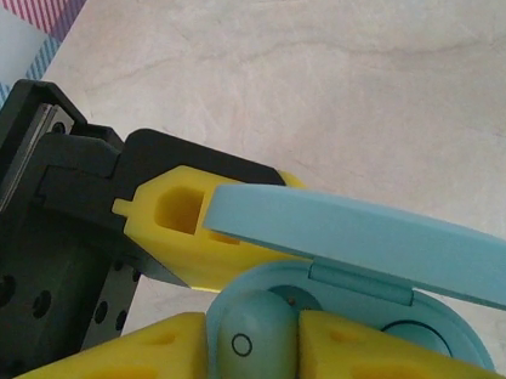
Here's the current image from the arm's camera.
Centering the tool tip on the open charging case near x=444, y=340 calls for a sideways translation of 3.7cm right.
